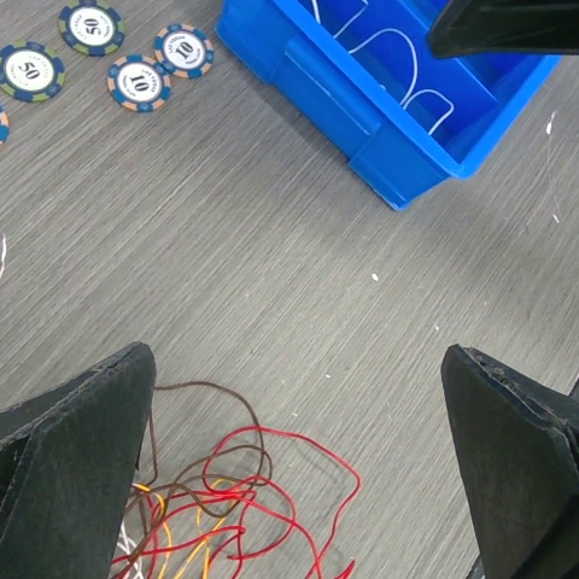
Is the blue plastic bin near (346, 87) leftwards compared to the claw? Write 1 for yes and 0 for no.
0
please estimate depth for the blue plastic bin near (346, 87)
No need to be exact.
~13 inches
